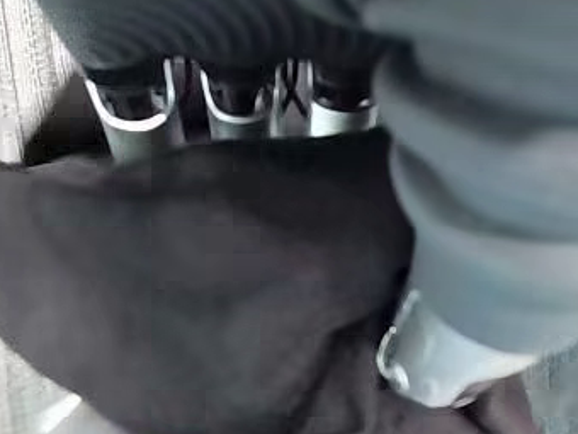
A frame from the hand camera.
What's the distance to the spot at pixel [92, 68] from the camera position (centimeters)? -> 8.8 cm
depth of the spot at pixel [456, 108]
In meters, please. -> 0.054 m
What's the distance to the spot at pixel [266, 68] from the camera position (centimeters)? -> 9.0 cm
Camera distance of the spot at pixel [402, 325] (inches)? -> 3.1 in
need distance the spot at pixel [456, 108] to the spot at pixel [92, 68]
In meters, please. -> 0.061 m
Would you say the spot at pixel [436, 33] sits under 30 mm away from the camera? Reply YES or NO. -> NO
